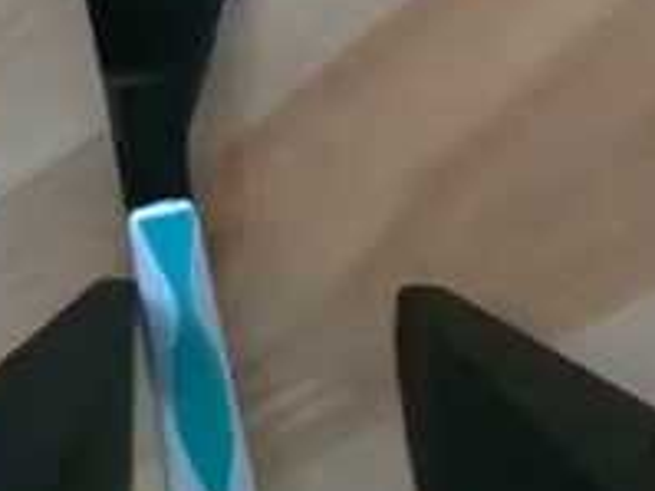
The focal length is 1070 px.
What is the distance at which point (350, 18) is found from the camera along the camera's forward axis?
9.6 cm

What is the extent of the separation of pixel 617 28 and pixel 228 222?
0.040 metres

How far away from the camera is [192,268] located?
0.103 m

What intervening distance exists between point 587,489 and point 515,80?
0.132 ft

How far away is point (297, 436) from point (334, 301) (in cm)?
1.7

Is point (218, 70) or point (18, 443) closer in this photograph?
point (18, 443)

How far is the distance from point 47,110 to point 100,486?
0.037m

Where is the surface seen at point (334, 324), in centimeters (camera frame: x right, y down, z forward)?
(0.0, 0.8, 11.1)

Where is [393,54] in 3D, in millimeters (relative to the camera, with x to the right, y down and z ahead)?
(6, -17, 98)

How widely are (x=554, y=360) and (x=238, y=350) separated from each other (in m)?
0.035

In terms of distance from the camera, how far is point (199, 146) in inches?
4.00

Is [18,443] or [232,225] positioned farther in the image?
[232,225]

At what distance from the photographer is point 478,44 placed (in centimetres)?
9.7

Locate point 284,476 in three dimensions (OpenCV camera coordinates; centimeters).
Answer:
(-0.5, 2.5, 11.9)

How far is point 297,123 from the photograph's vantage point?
10.1 cm

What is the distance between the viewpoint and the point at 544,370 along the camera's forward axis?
88mm

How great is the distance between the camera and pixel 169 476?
0.357 ft

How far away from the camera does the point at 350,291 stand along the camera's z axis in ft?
0.357

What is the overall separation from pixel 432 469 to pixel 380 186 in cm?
2.6

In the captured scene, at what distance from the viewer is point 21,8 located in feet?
0.311
